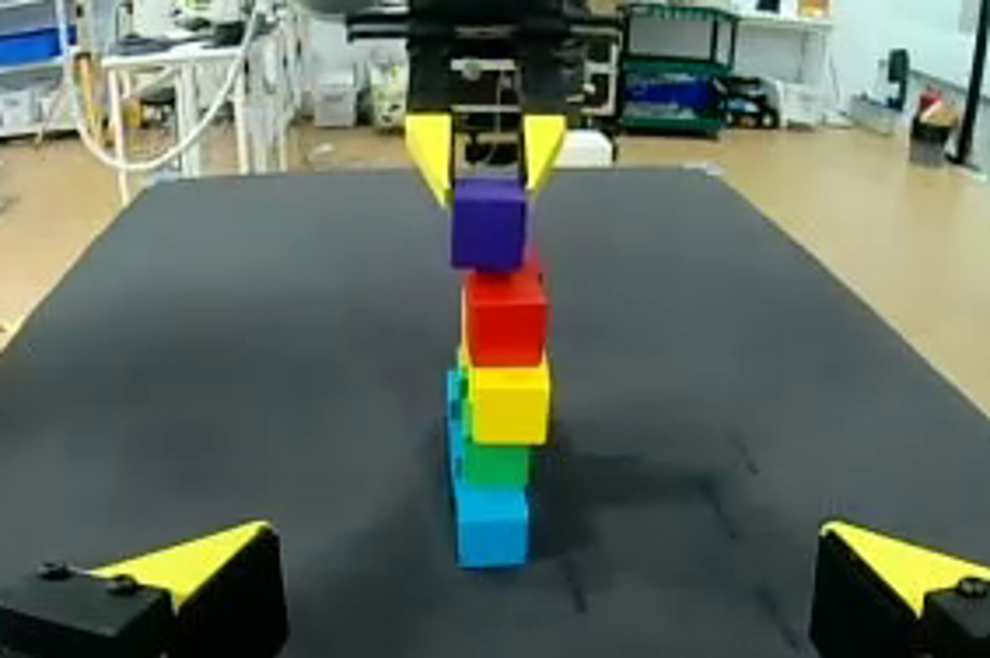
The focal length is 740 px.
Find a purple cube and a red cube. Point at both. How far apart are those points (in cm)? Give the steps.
Purple cube: at (488, 204), depth ≈ 29.5 cm
Red cube: at (501, 299), depth ≈ 29.7 cm
Difference across the image ≈ 3.8 cm
Depth difference = 29.7 - 29.5 = 0.2 cm
Distance = √(difference across the image² + depth difference²) = √(3.8² + 0.2²) = 3.8 cm
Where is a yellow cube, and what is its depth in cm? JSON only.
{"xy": [508, 397], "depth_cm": 29.4}
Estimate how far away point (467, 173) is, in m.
0.318
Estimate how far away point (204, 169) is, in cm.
297.8
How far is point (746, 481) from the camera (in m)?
0.380
